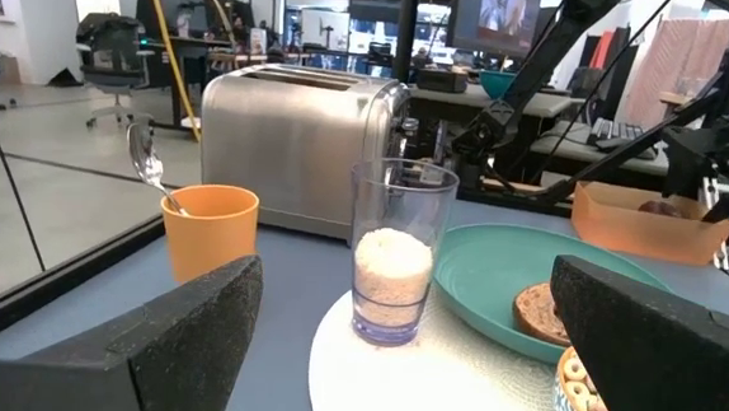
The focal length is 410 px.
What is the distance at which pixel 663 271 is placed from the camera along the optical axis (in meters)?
0.566

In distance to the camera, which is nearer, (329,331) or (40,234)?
(329,331)

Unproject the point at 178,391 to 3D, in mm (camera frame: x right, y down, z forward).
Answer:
(-32, 32, 70)

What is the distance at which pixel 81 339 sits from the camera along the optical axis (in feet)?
0.208

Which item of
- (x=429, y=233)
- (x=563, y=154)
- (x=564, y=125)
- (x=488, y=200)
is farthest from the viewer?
(x=564, y=125)

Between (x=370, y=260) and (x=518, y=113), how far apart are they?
0.496m

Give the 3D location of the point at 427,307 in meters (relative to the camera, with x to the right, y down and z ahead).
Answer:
(0.066, 0.106, 0.426)

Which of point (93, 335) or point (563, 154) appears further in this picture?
point (563, 154)

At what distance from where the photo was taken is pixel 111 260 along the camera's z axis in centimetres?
44.1

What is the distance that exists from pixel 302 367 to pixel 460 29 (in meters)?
0.889

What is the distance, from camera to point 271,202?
54.1 centimetres

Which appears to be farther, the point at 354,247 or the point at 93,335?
the point at 354,247

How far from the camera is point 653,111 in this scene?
11.529 feet

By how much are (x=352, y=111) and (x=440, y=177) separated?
0.174 meters

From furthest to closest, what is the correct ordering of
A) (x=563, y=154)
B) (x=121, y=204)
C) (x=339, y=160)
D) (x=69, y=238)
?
(x=121, y=204) → (x=69, y=238) → (x=563, y=154) → (x=339, y=160)

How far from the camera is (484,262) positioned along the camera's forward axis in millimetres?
508

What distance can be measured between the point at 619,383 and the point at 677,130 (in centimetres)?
70.6

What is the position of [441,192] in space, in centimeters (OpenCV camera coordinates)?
(5.9, -1.0, 31.3)

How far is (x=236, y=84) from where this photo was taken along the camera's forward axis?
0.520m

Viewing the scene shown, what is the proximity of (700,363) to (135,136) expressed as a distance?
0.368 metres

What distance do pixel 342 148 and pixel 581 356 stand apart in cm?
42.3

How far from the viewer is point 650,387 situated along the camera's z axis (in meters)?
0.074

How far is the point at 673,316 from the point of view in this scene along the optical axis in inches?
2.77
